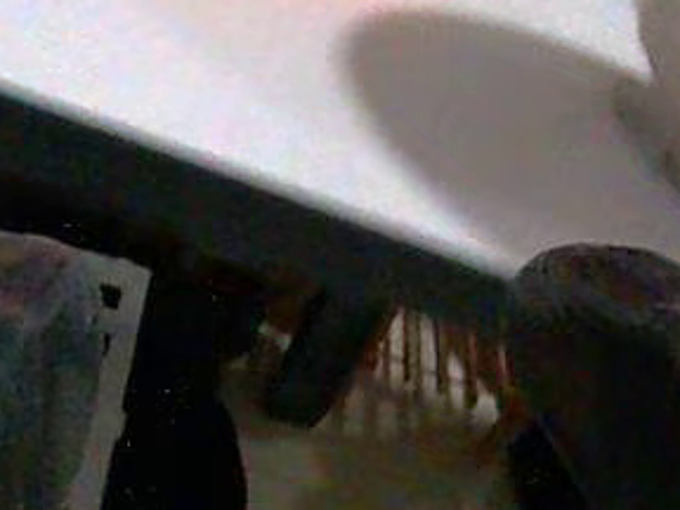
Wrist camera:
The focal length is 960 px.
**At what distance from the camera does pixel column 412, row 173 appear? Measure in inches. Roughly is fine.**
8 inches

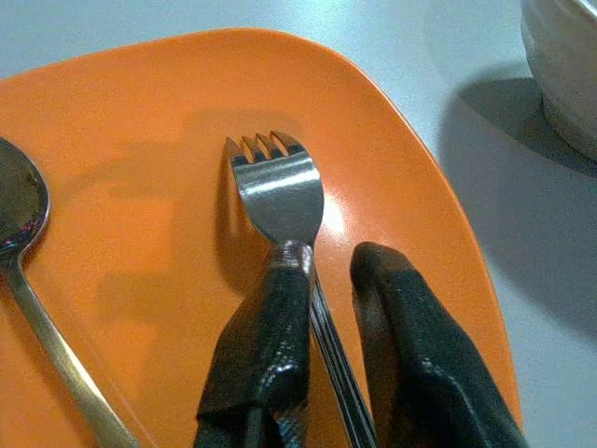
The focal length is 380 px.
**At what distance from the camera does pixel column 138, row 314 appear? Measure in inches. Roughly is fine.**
4 inches

